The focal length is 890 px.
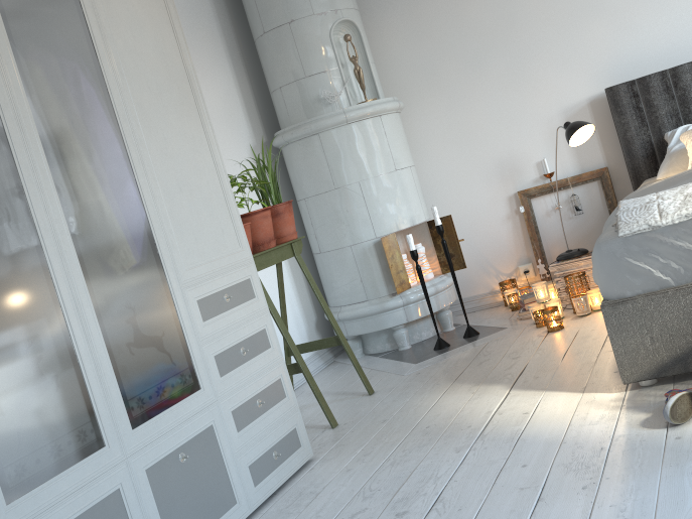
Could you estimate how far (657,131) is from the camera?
15.4 ft

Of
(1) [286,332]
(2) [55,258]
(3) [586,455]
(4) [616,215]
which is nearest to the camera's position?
(2) [55,258]

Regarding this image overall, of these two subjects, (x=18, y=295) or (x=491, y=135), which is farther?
(x=491, y=135)

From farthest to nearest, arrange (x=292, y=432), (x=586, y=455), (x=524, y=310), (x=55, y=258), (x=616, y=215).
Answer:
(x=524, y=310)
(x=292, y=432)
(x=616, y=215)
(x=586, y=455)
(x=55, y=258)

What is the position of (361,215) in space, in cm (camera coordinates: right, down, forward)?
(8, -24, 479)

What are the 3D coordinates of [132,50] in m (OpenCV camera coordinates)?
(-0.70, -0.68, 2.93)

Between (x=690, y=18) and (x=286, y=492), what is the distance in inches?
131

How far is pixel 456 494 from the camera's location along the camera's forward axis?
256 cm

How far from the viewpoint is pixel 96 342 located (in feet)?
8.05

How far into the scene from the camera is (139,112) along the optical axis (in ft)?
9.46

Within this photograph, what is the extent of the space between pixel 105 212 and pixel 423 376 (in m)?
1.61

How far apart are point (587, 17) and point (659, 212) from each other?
2.34 meters

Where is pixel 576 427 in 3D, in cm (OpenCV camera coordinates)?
(72, 53, 280)

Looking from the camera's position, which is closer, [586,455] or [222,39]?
[586,455]

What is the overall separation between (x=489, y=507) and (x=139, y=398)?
1.51m

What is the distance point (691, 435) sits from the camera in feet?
8.06

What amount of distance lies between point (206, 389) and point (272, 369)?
0.42 meters

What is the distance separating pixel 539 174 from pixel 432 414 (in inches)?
84.7

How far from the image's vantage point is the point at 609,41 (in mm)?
4847

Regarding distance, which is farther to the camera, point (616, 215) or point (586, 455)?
point (616, 215)

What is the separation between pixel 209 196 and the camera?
3134 mm

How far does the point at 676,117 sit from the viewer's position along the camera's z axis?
4.64 m

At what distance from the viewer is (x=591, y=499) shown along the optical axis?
2.26 meters
